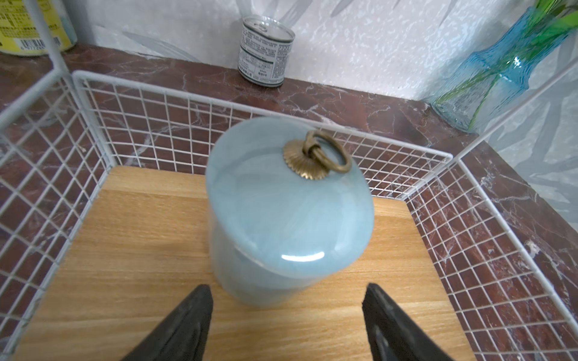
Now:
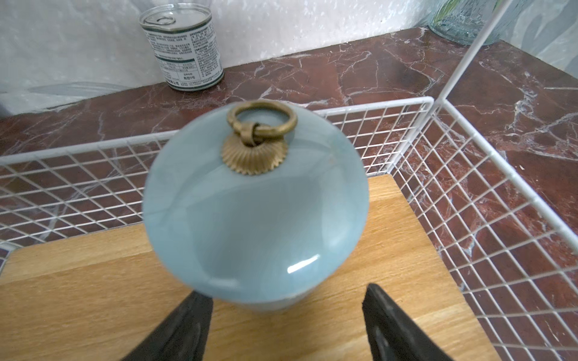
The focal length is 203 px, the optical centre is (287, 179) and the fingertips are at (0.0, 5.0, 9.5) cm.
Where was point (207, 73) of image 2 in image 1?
[276, 76]
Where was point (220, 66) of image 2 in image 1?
[283, 74]
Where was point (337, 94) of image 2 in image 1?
[365, 128]
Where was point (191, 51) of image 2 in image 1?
[274, 56]
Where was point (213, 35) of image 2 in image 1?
[290, 51]
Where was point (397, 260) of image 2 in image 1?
[407, 261]
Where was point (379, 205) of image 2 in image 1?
[396, 220]
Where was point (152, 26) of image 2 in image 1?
[253, 28]
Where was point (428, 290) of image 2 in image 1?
[426, 286]
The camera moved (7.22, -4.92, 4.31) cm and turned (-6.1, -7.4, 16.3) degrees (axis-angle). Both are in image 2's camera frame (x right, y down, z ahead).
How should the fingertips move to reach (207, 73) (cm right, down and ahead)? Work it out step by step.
Match in image 1: (276, 76)
Lens distortion: small
With the camera's turn undone = (276, 76) rotated by (6.1, 7.4, -16.3) degrees = (269, 52)
Parallax in x = 269 − 207 = 62 px
Pixels from centre = 269 − 287 = -18 px
Depth = (focal length × move right − pixels from centre × move ahead) / parallax = (203 × 7.22 − (-18) × 4.31) / 62 = (1465.66 − (-77.58)) / 62 = 1543.24 / 62 = 24.9 cm
Right of the camera ≈ -9.9 cm
Down from the camera ≈ -12.3 cm
From the fingertips = (right, down, depth) − fingertips = (-9.9, -12.3, 24.9) − (0.0, 5.0, 9.5) = (-9.9, -17.3, 15.4) cm
Between the fingers? no
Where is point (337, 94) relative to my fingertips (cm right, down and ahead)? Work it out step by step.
Match in image 1: (365, 128)
Lens distortion: small
With the camera's turn undone = (365, 128) rotated by (6.1, 7.4, -16.3) degrees = (377, 75)
Parallax in x = 377 − 337 = 40 px
Pixels from centre = 377 − 287 = 90 px
Depth = (focal length × move right − pixels from centre × move ahead) / parallax = (203 × 7.22 − 90 × 4.31) / 40 = (1465.66 − 387.9) / 40 = 1077.76 / 40 = 26.9 cm
Right of the camera ≈ 6.7 cm
Down from the camera ≈ -10.6 cm
From the fingertips = (right, down, depth) − fingertips = (6.7, -10.6, 26.9) − (0.0, 5.0, 9.5) = (6.7, -15.6, 17.4) cm
Between the fingers? no
